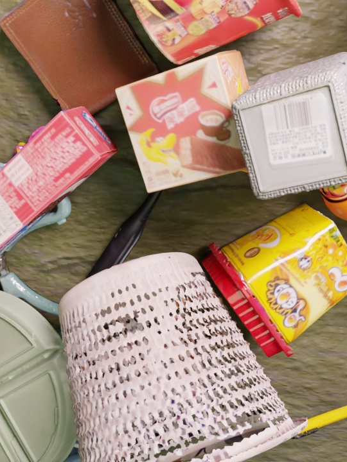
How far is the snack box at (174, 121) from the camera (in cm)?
51.0
